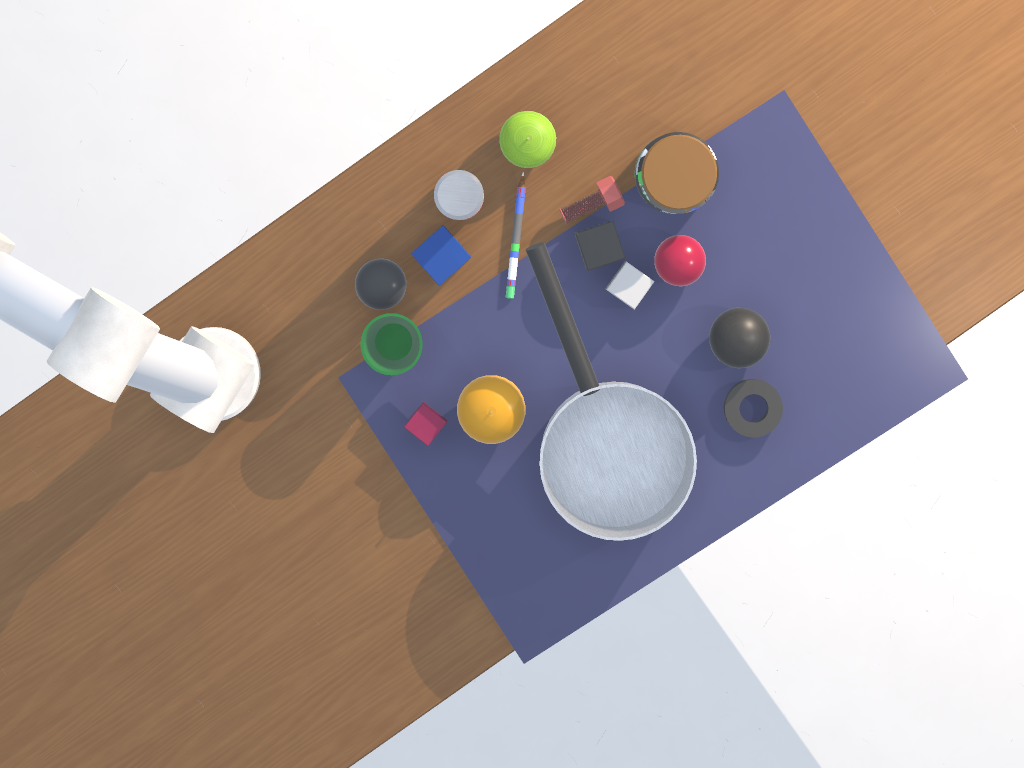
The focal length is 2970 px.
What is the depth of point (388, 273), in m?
3.240
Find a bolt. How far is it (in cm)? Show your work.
Pixel: (597, 199)
Edges: (563, 217), (618, 189)
Size in pixels = sqrt((618 - 563)^2 + (217 - 189)^2) = 62 px
Real size ≈ 6.8 cm
Distance = focal length * real size / size in pixels = 2970 * 6.8 / 62 = 325.7 cm
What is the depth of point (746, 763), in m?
3.980
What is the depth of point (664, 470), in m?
3.300
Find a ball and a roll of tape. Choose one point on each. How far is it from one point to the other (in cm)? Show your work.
Ball: pixel (739, 337), depth ≈ 323.0 cm
Roll of tape: pixel (770, 414), depth ≈ 328.2 cm
Offset in the image plane ≈ 9.3 cm
Depth offset = 328.2 - 323.0 = 5.2 cm
Distance = sqrt(offset in the image plane^2 + depth offset^2) = sqrt(9.3^2 + 5.2^2) = 10.7 cm
